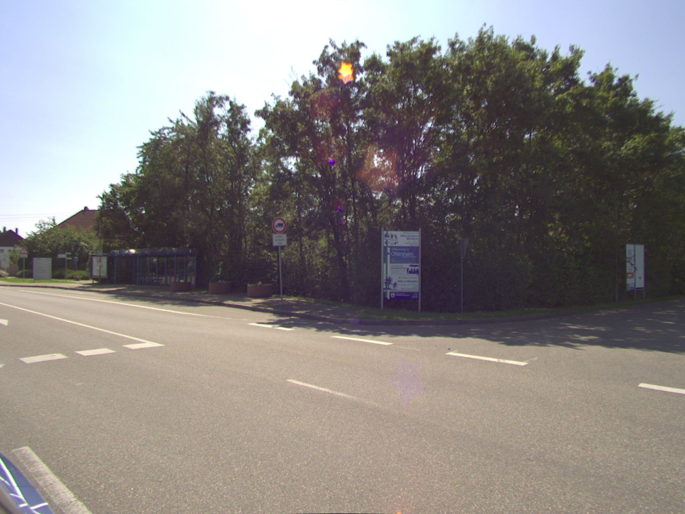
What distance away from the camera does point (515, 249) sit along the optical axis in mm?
17672

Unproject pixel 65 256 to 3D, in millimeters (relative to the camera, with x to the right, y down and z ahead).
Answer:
(-33936, -54, 52452)

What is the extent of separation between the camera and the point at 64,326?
421 inches

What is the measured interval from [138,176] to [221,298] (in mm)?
14882

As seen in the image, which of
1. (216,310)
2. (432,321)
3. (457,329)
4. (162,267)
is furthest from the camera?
(162,267)

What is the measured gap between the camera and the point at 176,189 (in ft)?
81.1

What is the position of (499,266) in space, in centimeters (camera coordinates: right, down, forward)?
(579, 35, 1570)

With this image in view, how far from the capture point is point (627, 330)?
36.4ft

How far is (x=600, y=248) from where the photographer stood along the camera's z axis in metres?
20.1

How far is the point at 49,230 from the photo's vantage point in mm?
64751

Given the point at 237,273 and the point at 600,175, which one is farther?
the point at 237,273

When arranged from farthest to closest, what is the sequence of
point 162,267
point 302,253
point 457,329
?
point 162,267 → point 302,253 → point 457,329

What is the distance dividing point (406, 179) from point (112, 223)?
28.6 metres

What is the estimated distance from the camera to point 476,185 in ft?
49.1

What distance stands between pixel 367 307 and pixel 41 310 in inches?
463

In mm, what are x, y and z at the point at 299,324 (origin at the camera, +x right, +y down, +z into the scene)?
(-1179, 1835, 11891)

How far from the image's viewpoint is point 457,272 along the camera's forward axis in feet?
50.0

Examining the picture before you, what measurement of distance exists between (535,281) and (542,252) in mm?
1231

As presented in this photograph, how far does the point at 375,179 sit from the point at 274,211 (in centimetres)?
672

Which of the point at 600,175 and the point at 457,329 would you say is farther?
the point at 600,175

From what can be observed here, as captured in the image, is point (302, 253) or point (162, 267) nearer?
point (302, 253)

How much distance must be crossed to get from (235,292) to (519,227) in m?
15.4

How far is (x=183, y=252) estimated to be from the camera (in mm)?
29442
